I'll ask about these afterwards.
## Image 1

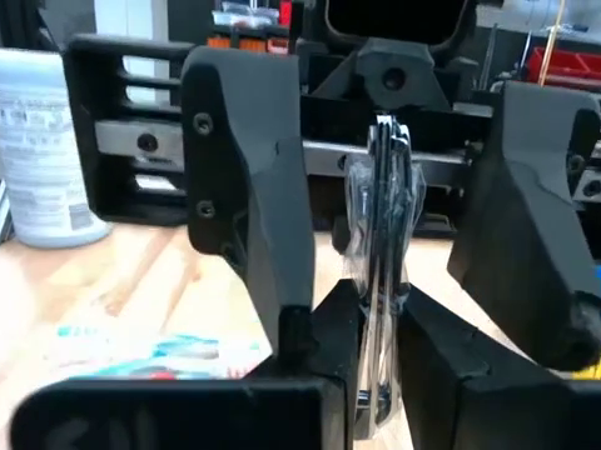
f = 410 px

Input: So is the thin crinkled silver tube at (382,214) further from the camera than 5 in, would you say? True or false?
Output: false
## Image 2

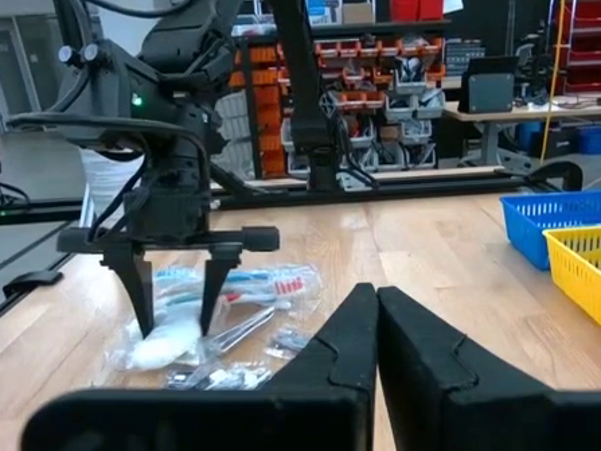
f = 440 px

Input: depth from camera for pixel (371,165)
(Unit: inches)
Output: The z-distance from the camera to pixel (371,165) is 92.0 in.
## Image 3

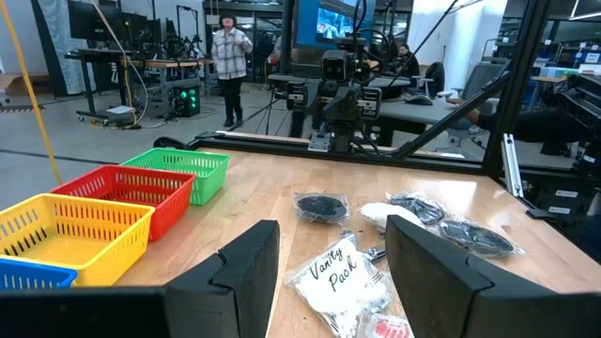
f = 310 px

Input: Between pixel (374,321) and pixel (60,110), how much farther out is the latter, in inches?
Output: How much farther pixel (60,110) is than pixel (374,321) from the camera: 163.2 in.
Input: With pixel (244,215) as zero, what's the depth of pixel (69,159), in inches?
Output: Pixel (69,159) is more remote from the camera than pixel (244,215) by 91.0 in.
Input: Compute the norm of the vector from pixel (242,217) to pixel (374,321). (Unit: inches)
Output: The distance of pixel (242,217) from pixel (374,321) is about 10.2 in.
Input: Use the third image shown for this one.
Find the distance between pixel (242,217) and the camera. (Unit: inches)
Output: The distance between the camera and pixel (242,217) comes out to 18.5 in.
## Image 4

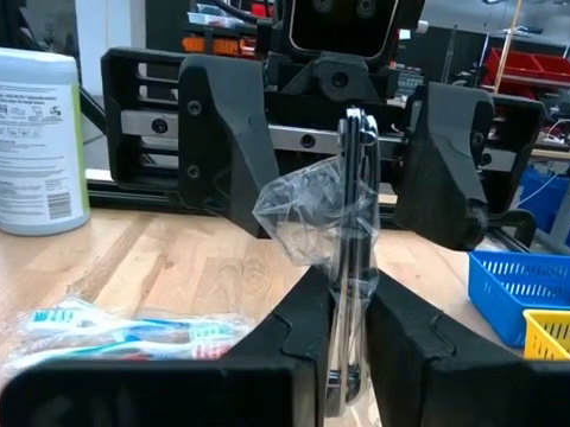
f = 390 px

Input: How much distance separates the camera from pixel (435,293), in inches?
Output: Pixel (435,293) appears at a camera distance of 17.3 in.
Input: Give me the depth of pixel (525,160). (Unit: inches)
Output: The camera is separated from pixel (525,160) by 6.6 in.
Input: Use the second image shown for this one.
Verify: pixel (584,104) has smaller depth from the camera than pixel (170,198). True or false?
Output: false
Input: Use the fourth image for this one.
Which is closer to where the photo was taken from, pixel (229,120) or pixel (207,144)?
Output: Between pixel (207,144) and pixel (229,120), the nearer to the camera turns out to be pixel (229,120).
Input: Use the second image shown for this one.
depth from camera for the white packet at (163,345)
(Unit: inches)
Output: From the lens, the white packet at (163,345) is about 14.2 in away.
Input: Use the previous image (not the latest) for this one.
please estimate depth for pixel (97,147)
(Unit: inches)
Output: The camera is separated from pixel (97,147) by 124.5 in.
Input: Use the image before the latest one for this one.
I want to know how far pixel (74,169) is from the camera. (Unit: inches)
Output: The picture puts pixel (74,169) at a depth of 102.6 in.
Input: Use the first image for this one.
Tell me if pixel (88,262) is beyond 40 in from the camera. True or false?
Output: false
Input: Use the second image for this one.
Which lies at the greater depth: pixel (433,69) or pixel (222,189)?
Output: Of pixel (433,69) and pixel (222,189), the more remote from the camera is pixel (433,69).
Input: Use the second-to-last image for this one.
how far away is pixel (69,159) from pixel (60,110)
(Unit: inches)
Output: Straight-line distance, pixel (60,110) to pixel (69,159): 90.0 in.
